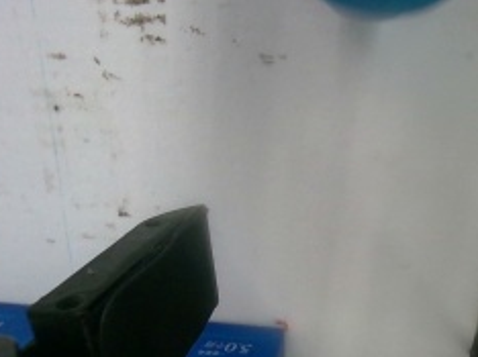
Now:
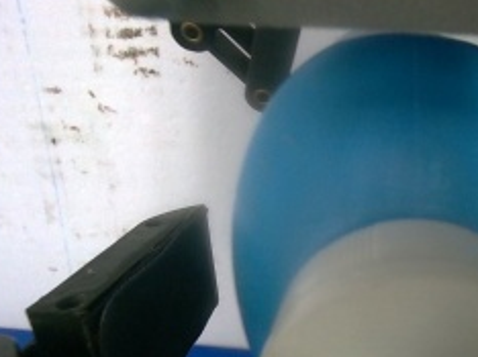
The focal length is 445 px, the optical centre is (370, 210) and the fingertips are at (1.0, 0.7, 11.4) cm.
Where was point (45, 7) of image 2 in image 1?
out of view
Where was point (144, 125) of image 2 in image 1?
[148, 93]
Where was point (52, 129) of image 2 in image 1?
[55, 96]
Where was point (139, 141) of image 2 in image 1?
[143, 109]
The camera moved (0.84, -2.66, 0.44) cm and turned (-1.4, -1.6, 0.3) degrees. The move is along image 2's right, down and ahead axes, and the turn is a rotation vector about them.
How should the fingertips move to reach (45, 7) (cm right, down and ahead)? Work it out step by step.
In image 1: out of view, so can't triangulate
Estimated depth ≈ 24.9 cm
Right of the camera ≈ -18.4 cm
Down from the camera ≈ -11.5 cm
Offset = (right, down, depth) − fingertips = (-18.4, -11.5, 24.9) − (1.0, 0.7, 11.4) = (-19.4, -12.2, 13.5) cm
Would the fingertips close on that exact spot? no
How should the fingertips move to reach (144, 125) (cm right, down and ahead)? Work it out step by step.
In image 1: (148, 93)
Lens distortion: small
With the camera's turn undone = (148, 93) rotated by (1.4, 1.6, -0.3) degrees = (161, 84)
Shift in y = 84 − 125 = -41 px
Pixels from centre = 84 − 210 = -126 px
Depth = (focal length × move down − pixels from centre × move ahead) ÷ shift = (445 × (-2.66) − (-126) × 0.44) ÷ (-41) = (-1183.7 − (-55.44)) ÷ (-41) = -1128.26 ÷ (-41) = 27.5 cm
Right of the camera ≈ -14.1 cm
Down from the camera ≈ -5.3 cm
Offset = (right, down, depth) − fingertips = (-14.1, -5.3, 27.5) − (1.0, 0.7, 11.4) = (-15.1, -6.0, 16.1) cm
Would the fingertips close on that exact spot? no
